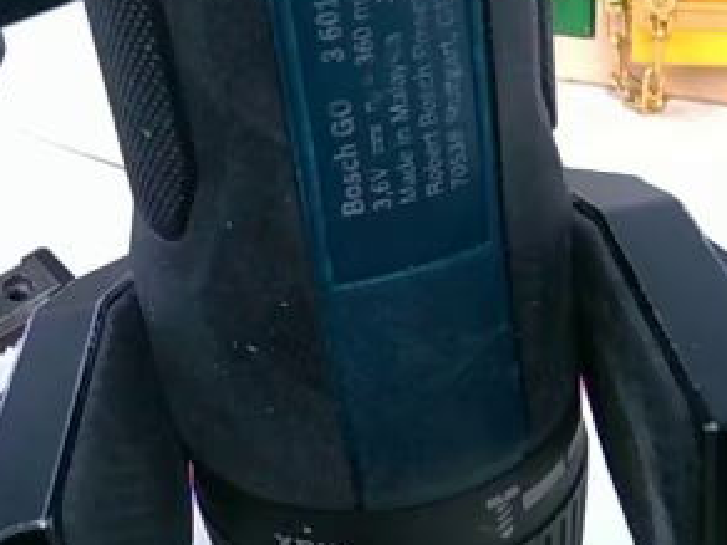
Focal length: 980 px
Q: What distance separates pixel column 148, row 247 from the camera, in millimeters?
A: 74
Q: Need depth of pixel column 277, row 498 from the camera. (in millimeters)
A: 81
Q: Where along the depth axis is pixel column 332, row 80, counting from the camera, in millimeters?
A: 63
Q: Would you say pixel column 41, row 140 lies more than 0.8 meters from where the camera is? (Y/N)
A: N.
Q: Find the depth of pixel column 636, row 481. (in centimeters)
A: 7.5
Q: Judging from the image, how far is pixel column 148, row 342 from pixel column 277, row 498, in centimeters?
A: 1.7
